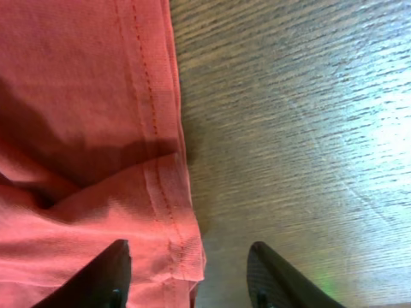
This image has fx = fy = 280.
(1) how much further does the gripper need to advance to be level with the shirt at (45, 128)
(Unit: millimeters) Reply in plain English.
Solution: The remaining forward travel before the fingers are even with the shirt at (45, 128) is 41 millimeters.
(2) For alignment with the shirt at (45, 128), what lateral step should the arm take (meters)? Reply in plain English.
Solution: Centering the tool tip on the shirt at (45, 128) calls for a sideways translation of 0.062 meters left.
